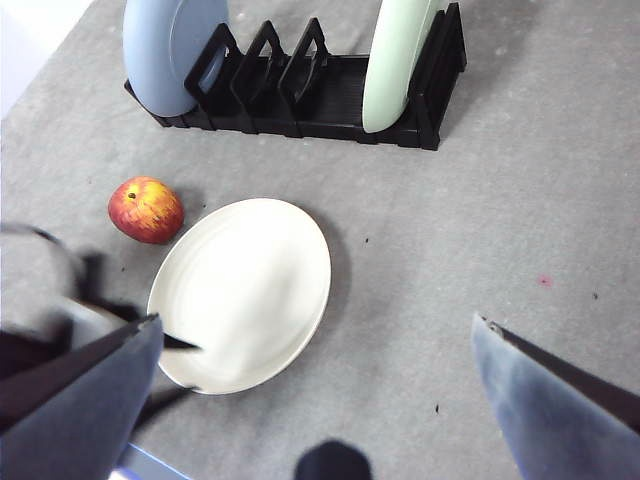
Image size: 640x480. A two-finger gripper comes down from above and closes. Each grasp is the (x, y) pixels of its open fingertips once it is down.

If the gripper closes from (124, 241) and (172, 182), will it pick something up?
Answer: Yes

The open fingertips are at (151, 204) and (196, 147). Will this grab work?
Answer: No

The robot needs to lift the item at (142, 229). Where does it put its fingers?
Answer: [[122, 243], [174, 181]]

